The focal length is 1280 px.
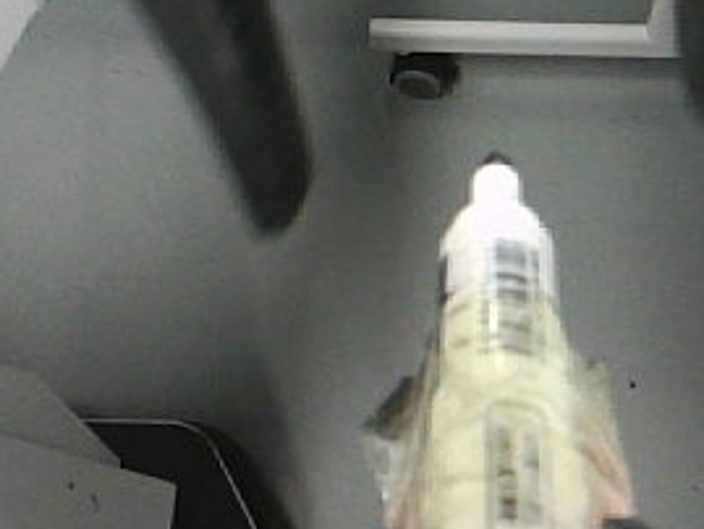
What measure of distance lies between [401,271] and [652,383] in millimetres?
254

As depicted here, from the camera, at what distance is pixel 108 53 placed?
131.6cm

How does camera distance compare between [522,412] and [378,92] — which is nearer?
[522,412]

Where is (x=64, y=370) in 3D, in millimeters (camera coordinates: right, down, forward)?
(-253, 94, 1180)

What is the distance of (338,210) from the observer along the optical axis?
1.225 m

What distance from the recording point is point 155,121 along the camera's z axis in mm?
1281

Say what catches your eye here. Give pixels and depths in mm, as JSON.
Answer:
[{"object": "whiteboard marker", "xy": [514, 464], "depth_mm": 117}]

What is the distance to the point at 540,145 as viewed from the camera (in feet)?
4.052

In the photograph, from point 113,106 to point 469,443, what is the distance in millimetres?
1208

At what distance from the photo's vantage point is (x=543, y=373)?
130 mm

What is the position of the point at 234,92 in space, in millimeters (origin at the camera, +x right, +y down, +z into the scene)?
(-14, -20, 155)

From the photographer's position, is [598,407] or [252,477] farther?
[252,477]

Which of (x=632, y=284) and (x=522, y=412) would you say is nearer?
(x=522, y=412)

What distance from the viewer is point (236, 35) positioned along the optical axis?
15.3 centimetres

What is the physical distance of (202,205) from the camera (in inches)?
48.79

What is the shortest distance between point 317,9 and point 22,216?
0.352 metres

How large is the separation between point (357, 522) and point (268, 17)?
96.2 centimetres

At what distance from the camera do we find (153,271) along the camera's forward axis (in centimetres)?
121.4
